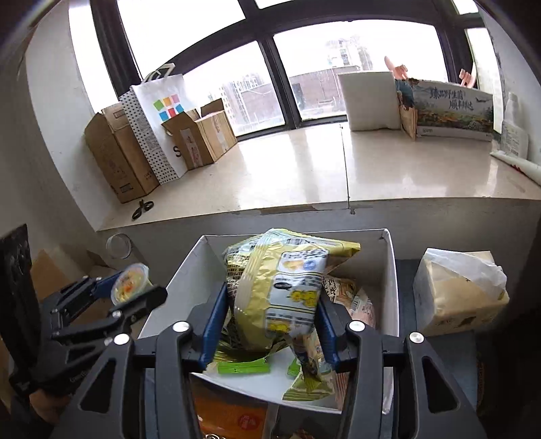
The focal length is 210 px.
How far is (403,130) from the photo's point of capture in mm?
443

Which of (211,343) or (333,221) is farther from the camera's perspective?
(333,221)

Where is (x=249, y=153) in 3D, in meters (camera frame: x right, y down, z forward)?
(-0.054, -0.254, 0.621)

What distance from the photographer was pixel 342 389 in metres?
0.116

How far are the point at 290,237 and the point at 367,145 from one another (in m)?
0.426

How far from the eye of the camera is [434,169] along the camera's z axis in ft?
0.883

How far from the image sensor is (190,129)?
594mm

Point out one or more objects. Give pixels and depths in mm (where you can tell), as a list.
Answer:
- white foam box [366, 101]: 439 mm
- yellow snack bag [280, 290]: 94 mm
- dotted paper bag [152, 124]: 553 mm
- tissue pack [456, 290]
- orange snack pack [230, 419]
- windowsill [304, 176]: 377 mm

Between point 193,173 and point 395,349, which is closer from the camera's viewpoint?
point 395,349

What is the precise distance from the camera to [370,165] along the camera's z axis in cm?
34.0

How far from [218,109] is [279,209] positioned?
657mm

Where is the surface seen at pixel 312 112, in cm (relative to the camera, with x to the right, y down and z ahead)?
(17.7, -47.2, 69.5)

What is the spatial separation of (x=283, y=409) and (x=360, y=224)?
287 mm

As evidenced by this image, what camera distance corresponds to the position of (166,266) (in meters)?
0.583

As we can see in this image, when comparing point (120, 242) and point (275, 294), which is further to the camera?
point (120, 242)

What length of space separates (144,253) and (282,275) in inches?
24.74

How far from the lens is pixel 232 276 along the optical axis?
10.9 cm

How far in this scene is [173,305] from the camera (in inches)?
10.74
